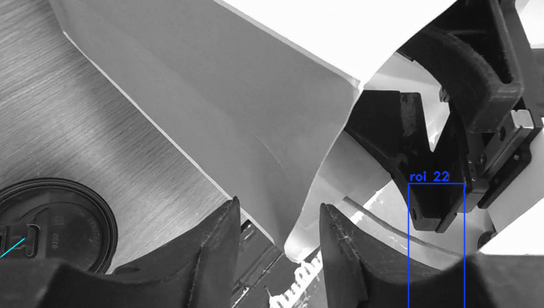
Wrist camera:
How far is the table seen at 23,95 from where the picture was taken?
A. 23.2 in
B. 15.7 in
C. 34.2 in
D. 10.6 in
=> D
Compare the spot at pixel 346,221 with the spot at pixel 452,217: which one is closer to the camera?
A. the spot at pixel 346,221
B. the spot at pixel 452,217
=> A
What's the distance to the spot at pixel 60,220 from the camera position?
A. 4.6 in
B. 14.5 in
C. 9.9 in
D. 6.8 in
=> C
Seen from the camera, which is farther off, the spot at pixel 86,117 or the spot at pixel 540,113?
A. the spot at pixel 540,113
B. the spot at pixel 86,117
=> B
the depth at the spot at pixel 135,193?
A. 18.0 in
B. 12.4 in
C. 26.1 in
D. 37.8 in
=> B
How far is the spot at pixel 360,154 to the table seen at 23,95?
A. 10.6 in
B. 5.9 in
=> A
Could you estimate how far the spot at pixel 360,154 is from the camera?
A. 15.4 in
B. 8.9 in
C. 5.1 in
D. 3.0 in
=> B
